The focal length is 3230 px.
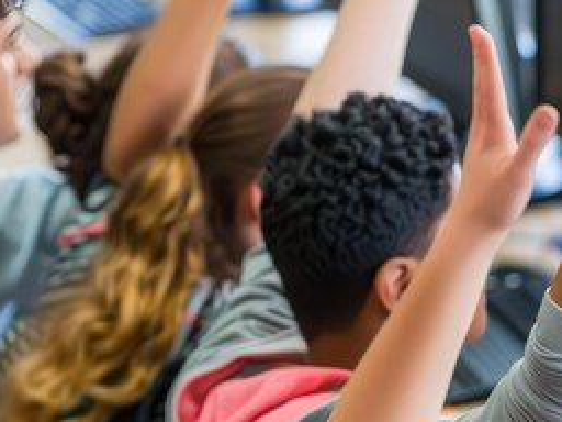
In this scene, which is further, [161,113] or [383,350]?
[161,113]

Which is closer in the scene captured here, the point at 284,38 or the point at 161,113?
the point at 161,113

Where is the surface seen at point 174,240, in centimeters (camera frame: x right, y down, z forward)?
(-12, 3, 368)

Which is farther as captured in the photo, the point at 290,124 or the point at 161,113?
the point at 161,113

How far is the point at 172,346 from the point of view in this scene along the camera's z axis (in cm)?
365

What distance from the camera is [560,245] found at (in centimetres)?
471

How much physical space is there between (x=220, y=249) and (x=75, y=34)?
2243 mm

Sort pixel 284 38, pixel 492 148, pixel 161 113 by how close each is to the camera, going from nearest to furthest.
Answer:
pixel 492 148 < pixel 161 113 < pixel 284 38

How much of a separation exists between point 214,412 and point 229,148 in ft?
1.96

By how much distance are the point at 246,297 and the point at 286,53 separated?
8.01 feet

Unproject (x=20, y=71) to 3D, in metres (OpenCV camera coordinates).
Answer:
(-0.37, -0.20, 4.56)

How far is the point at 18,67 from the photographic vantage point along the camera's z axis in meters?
4.52

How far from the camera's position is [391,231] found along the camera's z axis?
3141 millimetres

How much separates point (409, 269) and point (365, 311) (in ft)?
0.21

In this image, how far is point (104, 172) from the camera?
405cm

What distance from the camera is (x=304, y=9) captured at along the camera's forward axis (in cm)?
616

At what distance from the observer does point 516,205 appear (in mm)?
2520

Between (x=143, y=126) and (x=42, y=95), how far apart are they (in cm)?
33

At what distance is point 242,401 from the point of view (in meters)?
3.15

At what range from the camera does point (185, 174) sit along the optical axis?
369 cm

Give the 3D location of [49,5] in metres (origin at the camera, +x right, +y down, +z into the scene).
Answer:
(-0.44, -0.39, 6.19)

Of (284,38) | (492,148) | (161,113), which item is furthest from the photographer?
(284,38)

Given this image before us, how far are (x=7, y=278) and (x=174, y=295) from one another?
0.46 m
